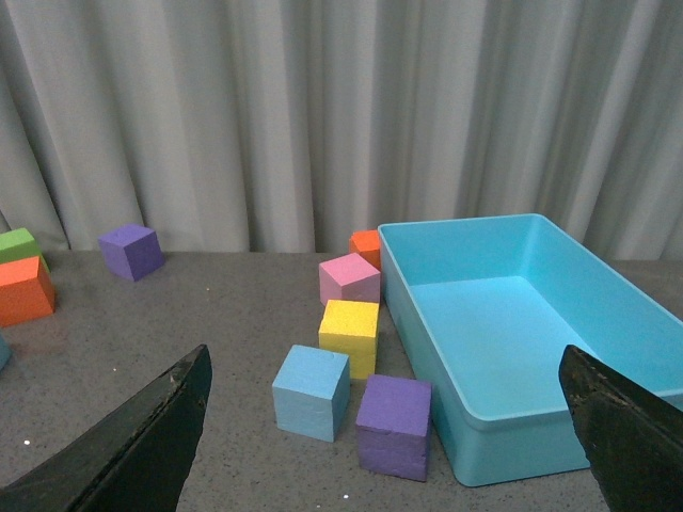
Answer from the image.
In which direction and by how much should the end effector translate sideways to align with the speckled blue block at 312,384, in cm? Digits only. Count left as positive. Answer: 4
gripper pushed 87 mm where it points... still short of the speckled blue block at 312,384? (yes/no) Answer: Yes
